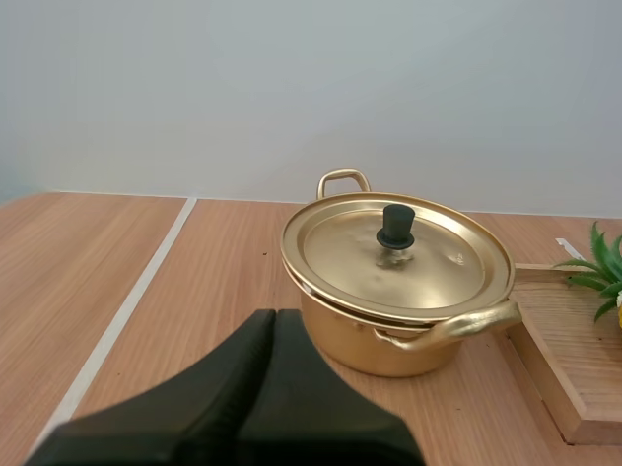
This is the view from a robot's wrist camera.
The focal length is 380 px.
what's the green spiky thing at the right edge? leaves, possibly a plant or toy pineapple top
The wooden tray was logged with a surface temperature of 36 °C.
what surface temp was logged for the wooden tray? The wooden tray's logged surface temperature is 36 °C.
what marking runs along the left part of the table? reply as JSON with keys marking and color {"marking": "straight stripe", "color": "white"}
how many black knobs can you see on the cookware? There is one black knob.
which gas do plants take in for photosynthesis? carbon dioxide
which one closer to camera, the point at [157, 164] or the gold pot at [395, 325]? the gold pot at [395, 325]
